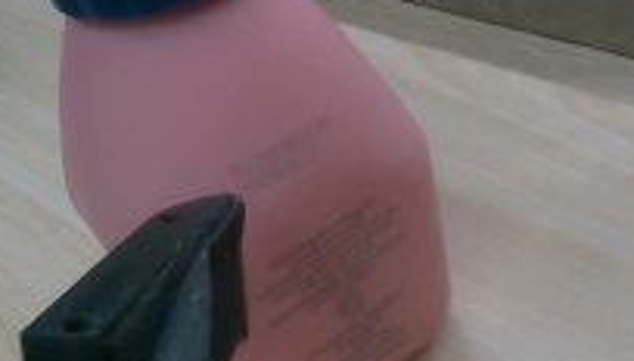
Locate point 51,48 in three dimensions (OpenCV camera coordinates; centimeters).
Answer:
(-13.1, -6.7, 37.1)

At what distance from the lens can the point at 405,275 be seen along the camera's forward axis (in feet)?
0.513

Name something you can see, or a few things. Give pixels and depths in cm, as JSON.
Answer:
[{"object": "bottle", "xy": [247, 150], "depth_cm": 12.3}]

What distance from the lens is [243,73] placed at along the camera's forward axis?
0.120m

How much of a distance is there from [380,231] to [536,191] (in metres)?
0.094

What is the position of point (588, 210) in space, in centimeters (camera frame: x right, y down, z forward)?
(8.7, 0.9, 20.6)

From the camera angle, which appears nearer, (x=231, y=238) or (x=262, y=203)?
(x=231, y=238)

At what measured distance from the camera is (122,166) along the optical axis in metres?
0.125

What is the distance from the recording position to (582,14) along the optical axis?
0.255 meters

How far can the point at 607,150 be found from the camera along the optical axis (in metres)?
0.223

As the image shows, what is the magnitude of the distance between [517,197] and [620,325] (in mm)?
57

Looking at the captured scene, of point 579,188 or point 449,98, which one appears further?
point 449,98

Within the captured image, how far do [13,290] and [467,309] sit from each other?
15.2 centimetres

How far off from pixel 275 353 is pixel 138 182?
4.8 centimetres

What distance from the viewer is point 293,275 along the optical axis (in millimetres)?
137

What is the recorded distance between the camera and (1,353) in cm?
22.5

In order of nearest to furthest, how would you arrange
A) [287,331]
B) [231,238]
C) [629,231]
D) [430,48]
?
[231,238], [287,331], [629,231], [430,48]

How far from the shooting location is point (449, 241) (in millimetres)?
211
